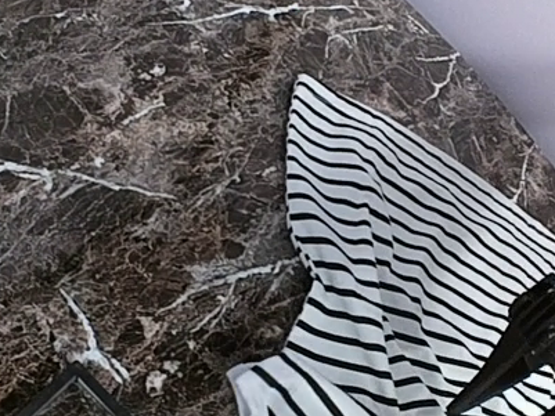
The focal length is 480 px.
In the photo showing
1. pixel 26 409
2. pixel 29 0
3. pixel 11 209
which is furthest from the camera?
pixel 29 0

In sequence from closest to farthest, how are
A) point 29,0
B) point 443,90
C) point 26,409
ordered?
point 26,409
point 29,0
point 443,90

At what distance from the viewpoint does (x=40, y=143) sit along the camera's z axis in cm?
31.3

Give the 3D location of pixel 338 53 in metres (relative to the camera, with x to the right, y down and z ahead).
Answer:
(0.067, -0.173, 0.507)

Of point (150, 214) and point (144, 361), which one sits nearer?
point (144, 361)

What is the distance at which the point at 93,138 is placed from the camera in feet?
1.09

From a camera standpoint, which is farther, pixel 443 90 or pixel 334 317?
pixel 443 90

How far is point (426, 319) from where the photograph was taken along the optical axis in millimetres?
380

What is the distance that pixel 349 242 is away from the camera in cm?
37.5

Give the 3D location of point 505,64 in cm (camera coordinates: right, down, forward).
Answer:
(35.8, -23.2, 67.0)

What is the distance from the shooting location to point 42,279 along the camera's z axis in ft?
0.89

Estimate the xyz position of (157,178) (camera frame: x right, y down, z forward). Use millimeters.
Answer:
(-88, -22, 339)

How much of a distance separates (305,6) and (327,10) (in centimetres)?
3.1

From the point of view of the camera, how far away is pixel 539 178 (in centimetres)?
58.2

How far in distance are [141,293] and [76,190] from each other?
0.09 metres

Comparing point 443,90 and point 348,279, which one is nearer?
point 348,279

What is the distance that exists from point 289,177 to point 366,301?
0.372 ft

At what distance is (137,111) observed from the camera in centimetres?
36.0

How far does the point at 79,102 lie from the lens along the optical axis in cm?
34.2

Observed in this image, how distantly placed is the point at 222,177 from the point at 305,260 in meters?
0.09

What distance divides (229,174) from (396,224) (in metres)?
0.16

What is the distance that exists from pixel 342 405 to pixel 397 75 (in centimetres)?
38.7

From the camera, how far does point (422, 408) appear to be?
33.3 cm
